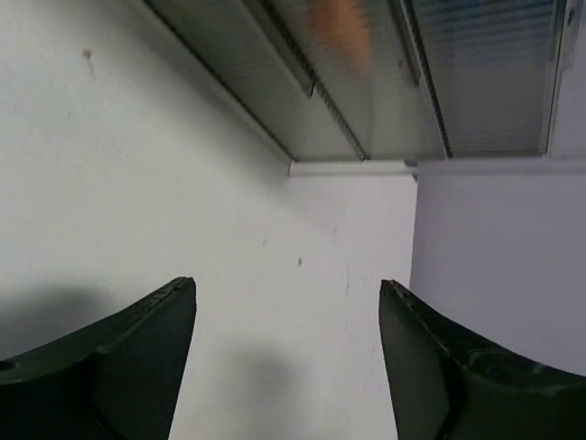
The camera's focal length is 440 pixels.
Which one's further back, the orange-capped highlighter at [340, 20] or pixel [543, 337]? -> pixel [543, 337]
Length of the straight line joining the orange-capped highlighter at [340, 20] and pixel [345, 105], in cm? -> 6.1 centimeters
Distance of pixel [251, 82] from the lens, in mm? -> 235 millimeters
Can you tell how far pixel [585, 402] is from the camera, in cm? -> 4.2 centimeters
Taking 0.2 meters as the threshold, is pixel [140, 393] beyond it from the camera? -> nope
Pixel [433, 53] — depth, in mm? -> 188 millimeters
